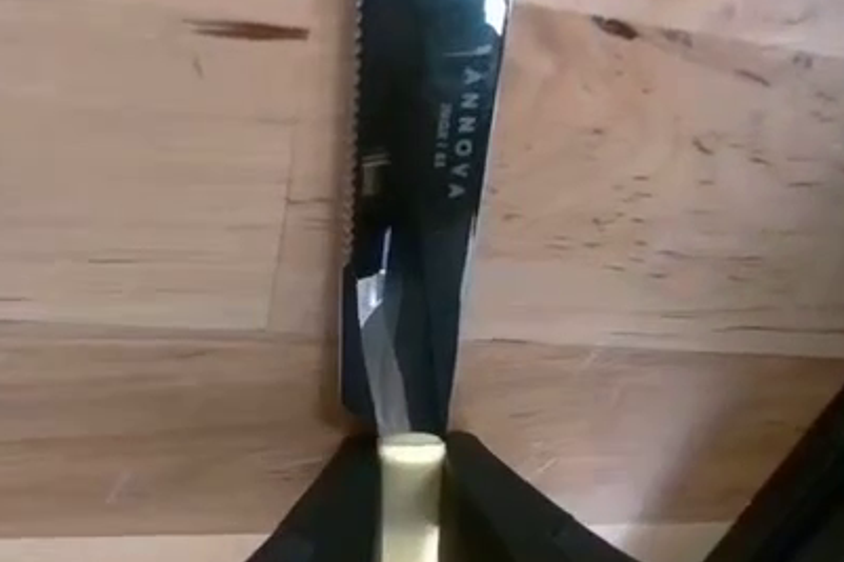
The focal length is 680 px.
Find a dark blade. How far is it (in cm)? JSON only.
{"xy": [434, 7], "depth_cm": 6.7}
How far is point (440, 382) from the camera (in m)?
0.096
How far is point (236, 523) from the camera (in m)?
0.115
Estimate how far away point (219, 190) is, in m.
0.079
